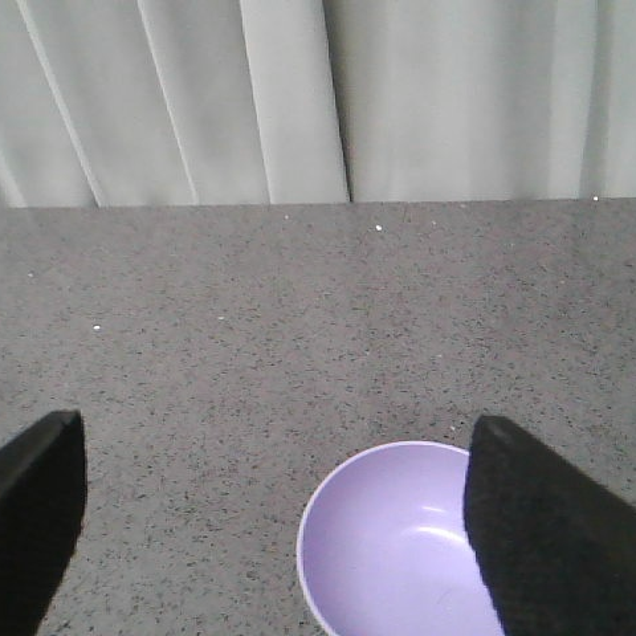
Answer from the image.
fingertip-to-small lavender plastic bowl lateral offset (centimetres) = right 6.4
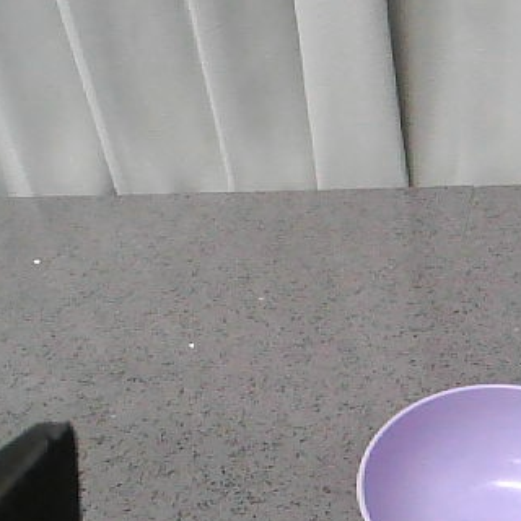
fingertip-to-small lavender plastic bowl lateral offset (centimetres) = right 7.4
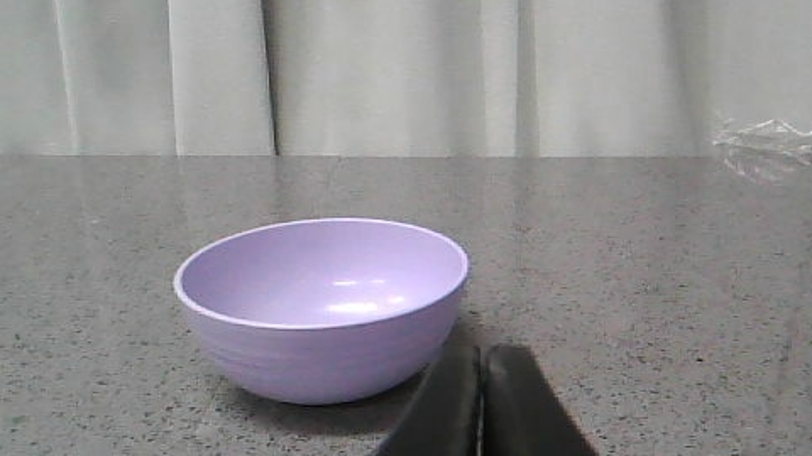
fingertip-to-small lavender plastic bowl lateral offset (centimetres) = left 8.6
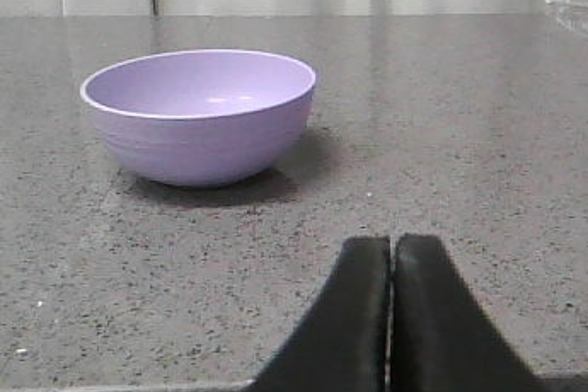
fingertip-to-small lavender plastic bowl lateral offset (centimetres) = left 9.5
